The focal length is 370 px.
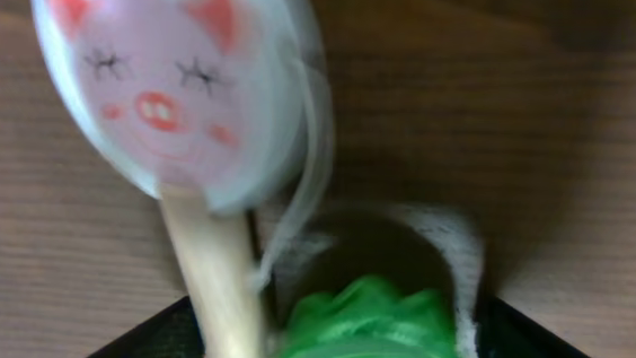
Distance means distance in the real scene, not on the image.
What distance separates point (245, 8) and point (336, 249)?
5.6 cm

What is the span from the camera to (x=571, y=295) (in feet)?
0.29

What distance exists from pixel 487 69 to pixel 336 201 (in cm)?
4.2

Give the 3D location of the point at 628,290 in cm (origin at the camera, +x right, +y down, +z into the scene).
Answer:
(7.7, 2.8, 8.6)

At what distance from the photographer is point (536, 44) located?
2.63 inches

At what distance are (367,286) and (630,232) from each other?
2.45 inches

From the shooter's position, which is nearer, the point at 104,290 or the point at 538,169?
the point at 538,169

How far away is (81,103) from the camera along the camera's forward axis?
77 millimetres

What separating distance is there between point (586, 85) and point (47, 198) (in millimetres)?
124

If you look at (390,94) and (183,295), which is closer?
(390,94)

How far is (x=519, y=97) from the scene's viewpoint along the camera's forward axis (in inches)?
2.79

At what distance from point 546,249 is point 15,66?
0.408 feet

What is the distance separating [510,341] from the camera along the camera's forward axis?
7.3cm

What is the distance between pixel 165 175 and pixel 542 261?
0.296 ft

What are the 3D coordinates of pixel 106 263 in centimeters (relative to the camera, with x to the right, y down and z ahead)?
(-5.6, 2.3, 9.9)

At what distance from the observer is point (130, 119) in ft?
0.25

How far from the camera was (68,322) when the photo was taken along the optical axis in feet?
0.36

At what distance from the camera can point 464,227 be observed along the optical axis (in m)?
0.08

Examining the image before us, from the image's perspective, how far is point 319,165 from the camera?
0.08 m

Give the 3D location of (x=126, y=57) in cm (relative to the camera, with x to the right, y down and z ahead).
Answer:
(-3.6, -2.3, 7.0)

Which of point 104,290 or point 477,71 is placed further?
point 104,290
